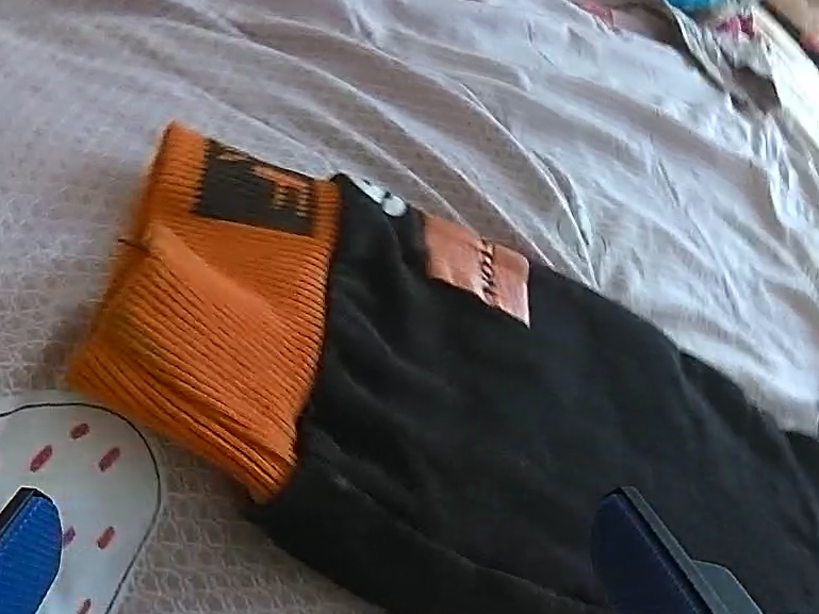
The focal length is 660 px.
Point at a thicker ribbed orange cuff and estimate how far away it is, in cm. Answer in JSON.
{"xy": [206, 343], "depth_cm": 13.4}
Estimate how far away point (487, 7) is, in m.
0.324
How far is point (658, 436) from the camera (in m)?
0.199
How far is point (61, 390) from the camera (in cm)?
12.9
